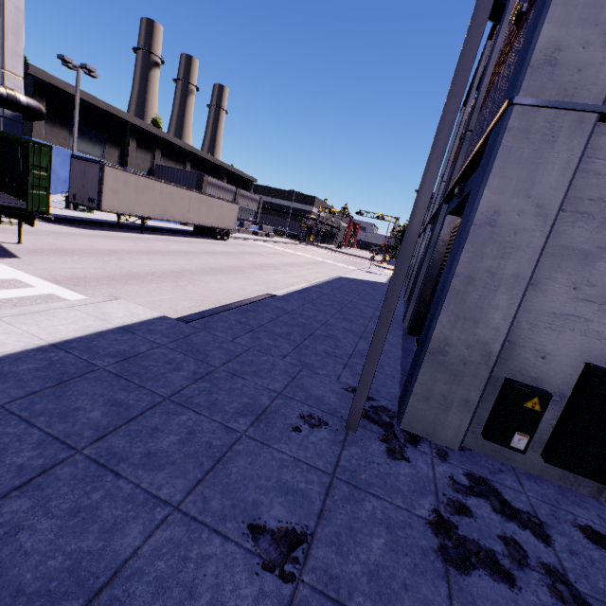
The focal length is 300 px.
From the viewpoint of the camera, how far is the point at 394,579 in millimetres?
2664

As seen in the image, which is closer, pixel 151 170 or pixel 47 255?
pixel 47 255

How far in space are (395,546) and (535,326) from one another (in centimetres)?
347

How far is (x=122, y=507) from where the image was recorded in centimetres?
271

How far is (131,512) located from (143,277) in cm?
974

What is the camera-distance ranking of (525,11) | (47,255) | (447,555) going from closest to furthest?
(447,555) < (525,11) < (47,255)

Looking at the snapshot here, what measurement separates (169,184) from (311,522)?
24.4 m

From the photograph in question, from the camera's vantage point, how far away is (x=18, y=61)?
17.8m

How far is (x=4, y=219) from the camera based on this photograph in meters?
15.3

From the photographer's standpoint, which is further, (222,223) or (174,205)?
(222,223)

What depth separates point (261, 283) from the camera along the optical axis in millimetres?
15008

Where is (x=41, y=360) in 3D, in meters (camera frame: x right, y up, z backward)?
(-3.87, -0.85, -4.48)

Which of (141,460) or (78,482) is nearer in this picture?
(78,482)

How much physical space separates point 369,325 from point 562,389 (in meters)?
6.83

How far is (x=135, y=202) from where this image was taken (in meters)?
20.2

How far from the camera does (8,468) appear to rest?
9.23 ft

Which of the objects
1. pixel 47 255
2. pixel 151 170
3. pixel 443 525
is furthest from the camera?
pixel 151 170

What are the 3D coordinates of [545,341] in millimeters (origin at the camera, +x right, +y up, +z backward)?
(3479, -549, -4340)

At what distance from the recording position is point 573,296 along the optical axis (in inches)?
164

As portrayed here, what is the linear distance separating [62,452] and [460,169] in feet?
41.7

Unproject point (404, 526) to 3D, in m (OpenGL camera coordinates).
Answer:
(1.08, -2.37, -3.21)

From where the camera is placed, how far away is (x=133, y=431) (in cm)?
360

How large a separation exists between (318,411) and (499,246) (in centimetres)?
360
